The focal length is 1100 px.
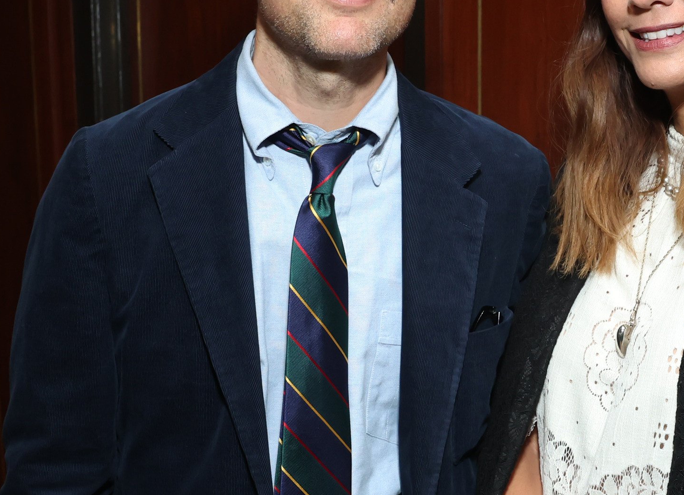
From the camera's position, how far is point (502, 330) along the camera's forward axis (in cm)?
161

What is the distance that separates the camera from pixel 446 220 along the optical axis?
5.04 feet

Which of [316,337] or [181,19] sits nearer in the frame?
[316,337]

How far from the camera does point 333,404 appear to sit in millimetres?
1433

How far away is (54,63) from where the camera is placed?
3.02 m

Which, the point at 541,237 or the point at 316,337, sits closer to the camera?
the point at 316,337

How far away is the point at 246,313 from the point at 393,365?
0.23 m

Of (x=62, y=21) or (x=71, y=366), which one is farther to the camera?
(x=62, y=21)

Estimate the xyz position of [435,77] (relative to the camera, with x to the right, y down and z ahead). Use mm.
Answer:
(222, -395, 2581)

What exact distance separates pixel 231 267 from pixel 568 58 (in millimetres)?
674

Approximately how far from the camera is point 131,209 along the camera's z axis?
1464 mm

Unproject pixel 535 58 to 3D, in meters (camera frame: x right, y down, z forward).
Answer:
(0.43, -0.42, 2.45)

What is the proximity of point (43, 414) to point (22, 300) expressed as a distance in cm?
15

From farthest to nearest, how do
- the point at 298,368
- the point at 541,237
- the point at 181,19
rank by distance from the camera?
the point at 181,19
the point at 541,237
the point at 298,368

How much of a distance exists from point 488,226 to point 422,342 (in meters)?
0.23

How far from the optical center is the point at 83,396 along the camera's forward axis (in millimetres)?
1463

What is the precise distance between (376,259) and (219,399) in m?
0.28

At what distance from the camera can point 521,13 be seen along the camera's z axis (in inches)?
96.8

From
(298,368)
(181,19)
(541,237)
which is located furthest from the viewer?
(181,19)

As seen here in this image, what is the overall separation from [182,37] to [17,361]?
1.65 m

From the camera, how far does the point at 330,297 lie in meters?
1.44

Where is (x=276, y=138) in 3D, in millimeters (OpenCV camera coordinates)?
(-86, -147, 1518)

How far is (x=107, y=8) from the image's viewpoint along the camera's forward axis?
3034 millimetres
